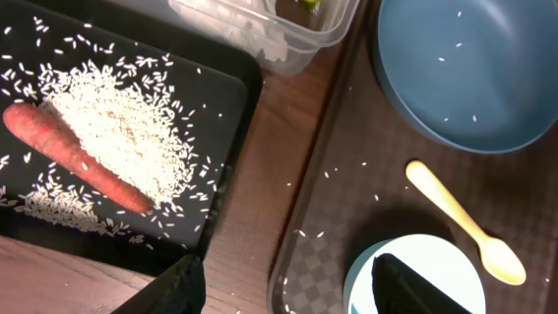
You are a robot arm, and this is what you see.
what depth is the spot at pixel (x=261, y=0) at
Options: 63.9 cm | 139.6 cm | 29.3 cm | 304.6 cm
29.3 cm
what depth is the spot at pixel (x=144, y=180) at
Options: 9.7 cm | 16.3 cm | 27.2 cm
27.2 cm
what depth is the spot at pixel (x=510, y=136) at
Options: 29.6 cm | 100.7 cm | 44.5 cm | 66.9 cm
29.6 cm
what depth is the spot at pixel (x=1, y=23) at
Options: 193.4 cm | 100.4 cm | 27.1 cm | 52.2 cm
27.1 cm
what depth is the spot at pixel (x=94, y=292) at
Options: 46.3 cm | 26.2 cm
26.2 cm
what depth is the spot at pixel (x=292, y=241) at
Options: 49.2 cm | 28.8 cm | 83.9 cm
28.8 cm
